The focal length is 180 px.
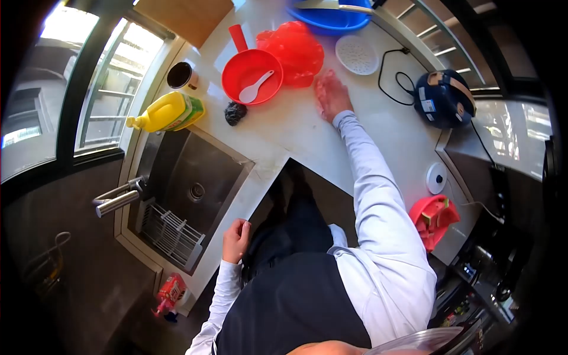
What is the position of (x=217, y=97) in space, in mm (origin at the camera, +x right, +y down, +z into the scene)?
(-223, -305, 581)

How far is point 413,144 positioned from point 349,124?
35.1 centimetres

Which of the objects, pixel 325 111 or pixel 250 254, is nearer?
pixel 325 111

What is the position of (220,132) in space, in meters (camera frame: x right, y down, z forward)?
(-0.203, -0.170, 0.593)

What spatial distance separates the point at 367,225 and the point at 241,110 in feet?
1.486

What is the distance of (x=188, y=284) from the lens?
2.605 ft

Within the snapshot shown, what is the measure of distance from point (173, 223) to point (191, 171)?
0.934 feet

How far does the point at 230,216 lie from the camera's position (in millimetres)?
653

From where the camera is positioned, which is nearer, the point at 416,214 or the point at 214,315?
the point at 214,315

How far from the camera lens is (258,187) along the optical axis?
629mm

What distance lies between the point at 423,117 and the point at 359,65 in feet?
1.070

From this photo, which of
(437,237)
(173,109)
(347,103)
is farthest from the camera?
(437,237)

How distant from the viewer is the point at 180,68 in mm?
454

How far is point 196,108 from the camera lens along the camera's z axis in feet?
1.562

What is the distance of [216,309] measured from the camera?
1.283 ft

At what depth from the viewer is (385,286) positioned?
191 millimetres

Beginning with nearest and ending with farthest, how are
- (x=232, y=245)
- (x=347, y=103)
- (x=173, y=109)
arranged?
(x=173, y=109) → (x=232, y=245) → (x=347, y=103)

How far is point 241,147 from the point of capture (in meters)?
0.606

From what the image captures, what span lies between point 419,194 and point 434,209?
0.122 metres

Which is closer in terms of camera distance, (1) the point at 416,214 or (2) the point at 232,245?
(2) the point at 232,245

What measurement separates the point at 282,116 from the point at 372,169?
0.347 m

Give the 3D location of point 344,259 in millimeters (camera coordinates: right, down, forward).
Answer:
(118, 140, 295)

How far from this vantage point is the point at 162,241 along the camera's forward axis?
0.774 m
